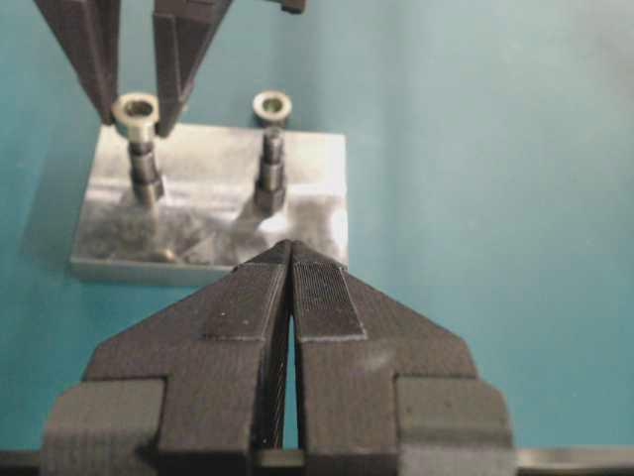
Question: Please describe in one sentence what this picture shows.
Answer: Dark gripper fingers at the upper left hold a ring-shaped part at the top of one of two upright posts on a metal plate, while another pair of dark jaws occupies the foreground.

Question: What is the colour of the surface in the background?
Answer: The surface is teal.

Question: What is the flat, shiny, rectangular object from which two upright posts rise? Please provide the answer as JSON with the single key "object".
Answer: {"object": "metal base plate"}

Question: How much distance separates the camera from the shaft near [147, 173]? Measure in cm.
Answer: Its depth is about 33 centimetres.

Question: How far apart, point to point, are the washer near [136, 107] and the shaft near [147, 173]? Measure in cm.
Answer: Just about 5 centimetres.

